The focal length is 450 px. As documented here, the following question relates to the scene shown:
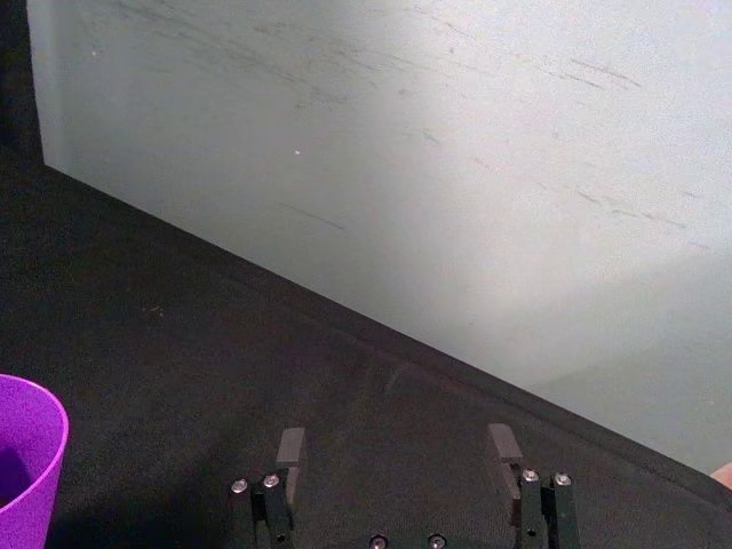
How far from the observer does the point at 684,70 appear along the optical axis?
518 mm

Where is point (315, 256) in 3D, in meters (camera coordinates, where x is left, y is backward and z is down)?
(0.085, -0.768, -0.031)

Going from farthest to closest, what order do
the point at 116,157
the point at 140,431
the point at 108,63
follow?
1. the point at 116,157
2. the point at 108,63
3. the point at 140,431

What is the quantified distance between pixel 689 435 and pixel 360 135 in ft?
2.20

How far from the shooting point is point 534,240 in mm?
643

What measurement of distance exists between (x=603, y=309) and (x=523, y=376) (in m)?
0.17

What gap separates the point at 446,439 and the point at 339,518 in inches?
4.09

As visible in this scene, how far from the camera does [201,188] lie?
31.14 inches

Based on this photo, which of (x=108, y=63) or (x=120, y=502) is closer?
(x=120, y=502)

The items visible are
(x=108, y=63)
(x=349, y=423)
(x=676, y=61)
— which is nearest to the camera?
(x=349, y=423)

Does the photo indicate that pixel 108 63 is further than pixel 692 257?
Yes

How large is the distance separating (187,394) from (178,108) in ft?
2.01

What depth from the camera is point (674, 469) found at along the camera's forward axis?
349 millimetres

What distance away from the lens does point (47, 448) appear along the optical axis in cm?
16.1

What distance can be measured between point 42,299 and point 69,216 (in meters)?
0.13

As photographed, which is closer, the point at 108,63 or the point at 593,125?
the point at 593,125

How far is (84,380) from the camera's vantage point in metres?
0.28

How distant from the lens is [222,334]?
0.34 metres

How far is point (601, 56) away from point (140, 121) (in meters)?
0.72

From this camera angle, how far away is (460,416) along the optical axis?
0.34 meters

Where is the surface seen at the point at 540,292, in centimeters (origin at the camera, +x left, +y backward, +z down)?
(-26.1, -66.9, 2.5)

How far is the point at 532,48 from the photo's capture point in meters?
0.56

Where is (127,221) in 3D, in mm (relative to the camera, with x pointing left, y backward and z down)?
(232, -438, -53)
